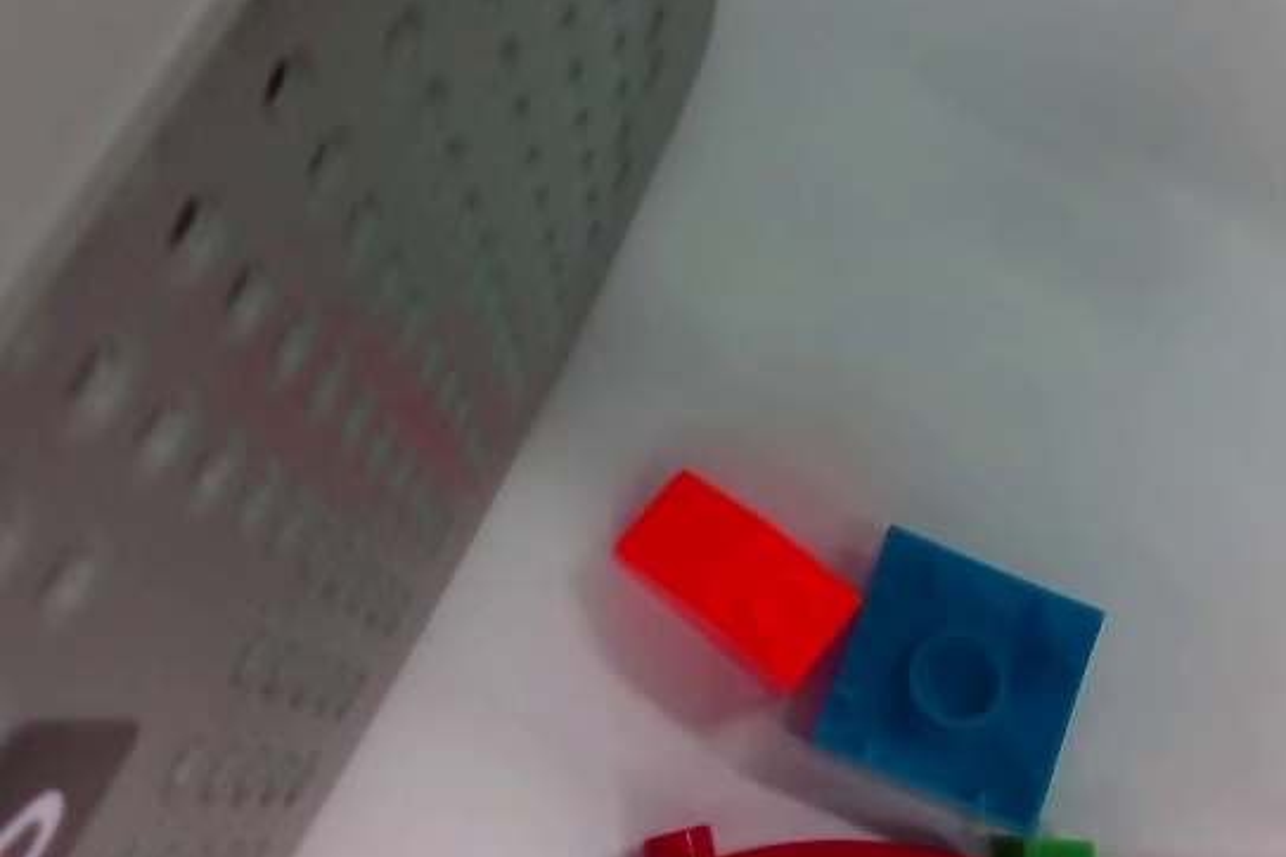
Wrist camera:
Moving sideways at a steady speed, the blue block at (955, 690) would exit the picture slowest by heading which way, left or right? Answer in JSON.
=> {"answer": "left"}
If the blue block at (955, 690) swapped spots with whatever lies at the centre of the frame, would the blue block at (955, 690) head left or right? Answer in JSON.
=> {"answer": "left"}
